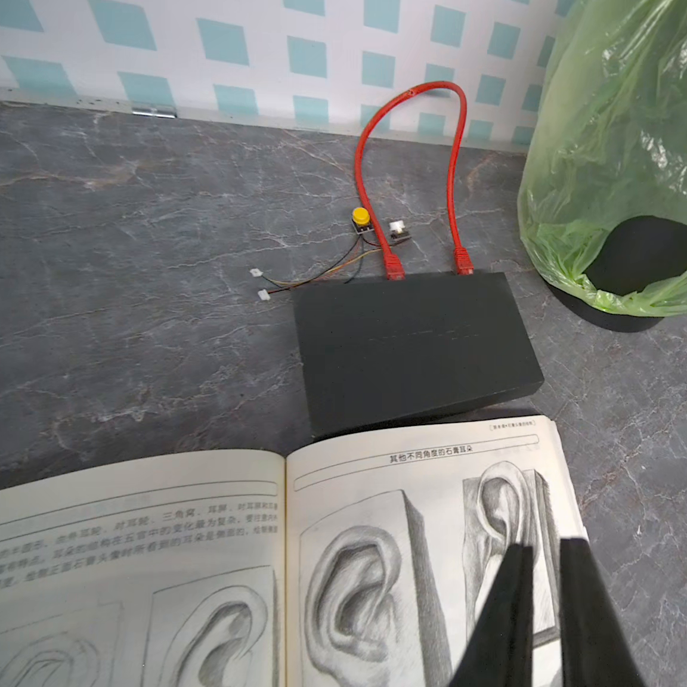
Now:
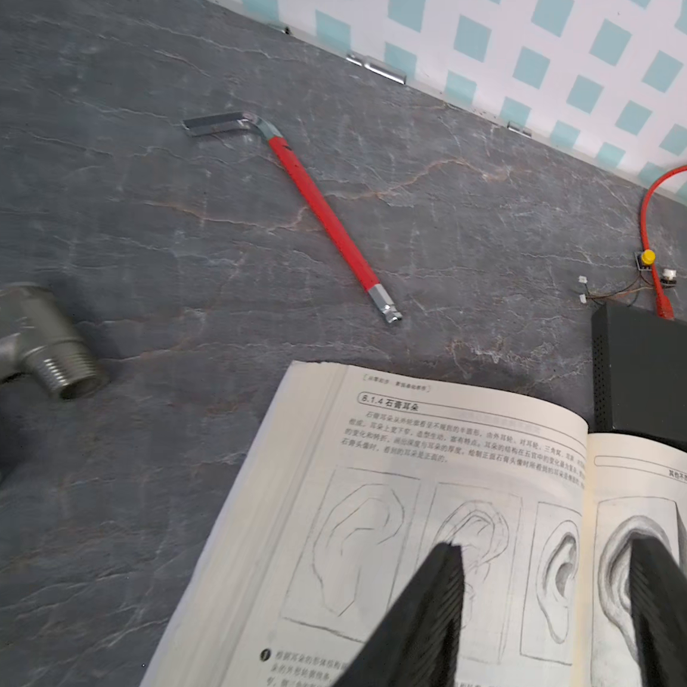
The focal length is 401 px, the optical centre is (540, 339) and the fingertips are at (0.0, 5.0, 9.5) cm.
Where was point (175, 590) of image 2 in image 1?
out of view
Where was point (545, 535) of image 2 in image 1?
[172, 630]
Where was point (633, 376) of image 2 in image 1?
[337, 365]
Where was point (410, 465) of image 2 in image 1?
out of view
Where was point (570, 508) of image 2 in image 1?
[226, 572]
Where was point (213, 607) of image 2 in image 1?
out of view
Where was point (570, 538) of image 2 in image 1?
[231, 608]
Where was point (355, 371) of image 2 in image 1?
out of view
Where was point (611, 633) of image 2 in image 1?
[323, 686]
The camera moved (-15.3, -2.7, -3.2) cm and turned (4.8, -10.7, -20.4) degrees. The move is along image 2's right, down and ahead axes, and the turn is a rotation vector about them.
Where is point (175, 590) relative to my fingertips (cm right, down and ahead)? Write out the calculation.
Same point in image 1: out of view, so can't triangulate
Depth by eye ~ 18.2 cm
Right of the camera ~ -16.6 cm
Down from the camera ~ 10.7 cm
From the fingertips = (right, down, depth) - fingertips = (-16.6, 10.7, 18.2) - (0.0, 5.0, 9.5) = (-16.6, 5.7, 8.7) cm
Between the fingers? no
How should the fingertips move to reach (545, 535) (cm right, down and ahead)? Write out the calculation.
Same point in image 1: (172, 630)
Lens distortion: small
With the camera's turn undone = (172, 630) rotated by (-4.8, 10.7, 20.4) degrees = (207, 511)
Disparity in x = 207 - 545 = -338 px
Pixels from centre = 207 - 540 = -333 px
Depth = (focal length * move right - pixels from centre * move ahead) / disparity = (401 * (-15.3) - (-333) * (-3.2)) / (-338) = (-6135.3 - 1065.6) / (-338) = -7200.9 / (-338) = 21.3 cm
Right of the camera ~ 0.3 cm
Down from the camera ~ 9.8 cm
From the fingertips = (right, down, depth) - fingertips = (0.3, 9.8, 21.3) - (0.0, 5.0, 9.5) = (0.3, 4.8, 11.8) cm
Between the fingers? no
